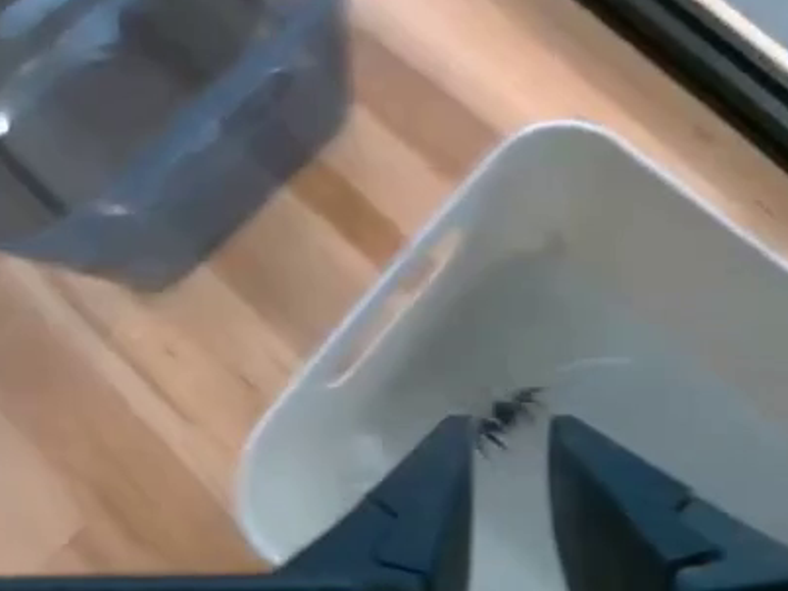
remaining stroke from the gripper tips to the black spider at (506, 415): 0.114 meters
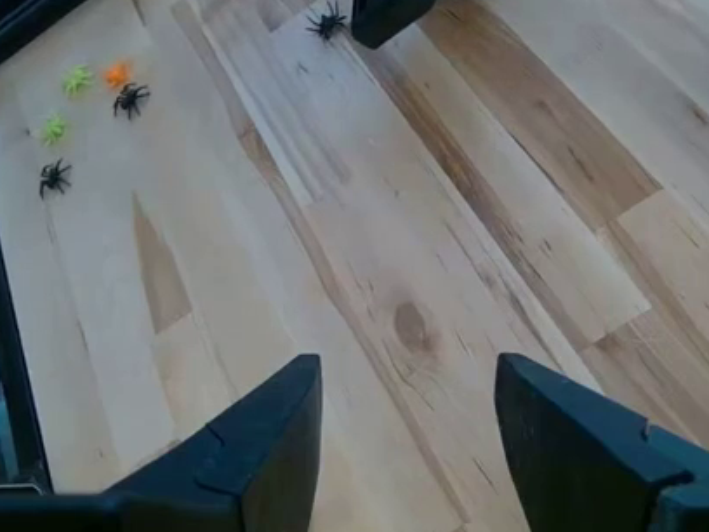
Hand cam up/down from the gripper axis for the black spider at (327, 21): Up
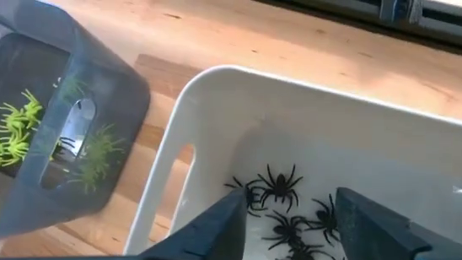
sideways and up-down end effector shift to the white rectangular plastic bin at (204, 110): Left: 0.045 meters and up: 0.026 meters
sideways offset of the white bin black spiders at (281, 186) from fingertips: Left: 0.002 meters
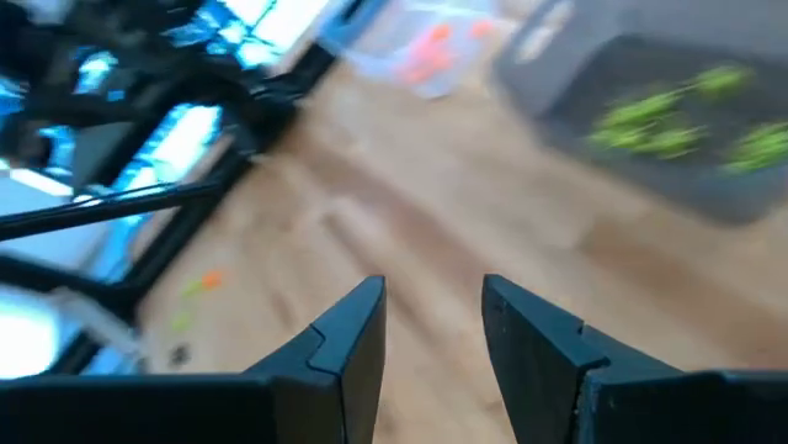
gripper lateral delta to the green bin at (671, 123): Right: 0.187 meters
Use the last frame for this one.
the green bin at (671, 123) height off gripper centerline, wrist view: Up: 0.021 meters
